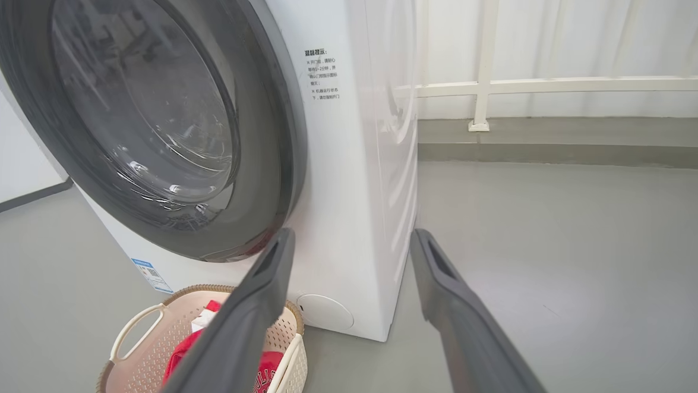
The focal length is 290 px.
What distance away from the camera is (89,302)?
74.8cm

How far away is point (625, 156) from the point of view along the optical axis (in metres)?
0.940

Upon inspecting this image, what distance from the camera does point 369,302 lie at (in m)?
0.463

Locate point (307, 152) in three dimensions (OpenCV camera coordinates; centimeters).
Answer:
(-4.9, -5.1, 34.1)

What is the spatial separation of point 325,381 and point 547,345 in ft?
1.312

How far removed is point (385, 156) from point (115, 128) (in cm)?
43.9

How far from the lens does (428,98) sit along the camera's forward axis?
125.3 cm

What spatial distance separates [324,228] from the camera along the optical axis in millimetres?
399

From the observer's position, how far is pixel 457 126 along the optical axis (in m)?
1.219

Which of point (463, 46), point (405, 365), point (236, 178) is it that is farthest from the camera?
point (463, 46)

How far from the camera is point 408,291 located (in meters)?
0.639

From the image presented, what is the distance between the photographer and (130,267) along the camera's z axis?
853mm

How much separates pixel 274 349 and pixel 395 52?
54.7cm

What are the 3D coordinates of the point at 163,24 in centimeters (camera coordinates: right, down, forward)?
(-21.5, -19.9, 33.6)

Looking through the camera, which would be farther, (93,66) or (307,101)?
(93,66)

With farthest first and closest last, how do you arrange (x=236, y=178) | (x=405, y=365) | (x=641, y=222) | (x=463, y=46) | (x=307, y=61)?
(x=463, y=46)
(x=641, y=222)
(x=405, y=365)
(x=236, y=178)
(x=307, y=61)

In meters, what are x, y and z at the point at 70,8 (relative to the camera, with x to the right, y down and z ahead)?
(-0.346, -0.234, 0.348)

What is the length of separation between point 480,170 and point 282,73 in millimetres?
921

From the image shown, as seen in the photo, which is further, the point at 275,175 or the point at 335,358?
the point at 335,358

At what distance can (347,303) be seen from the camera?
1.581ft

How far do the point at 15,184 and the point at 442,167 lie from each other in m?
2.105

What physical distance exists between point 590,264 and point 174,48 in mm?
870

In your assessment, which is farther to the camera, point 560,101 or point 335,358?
point 560,101
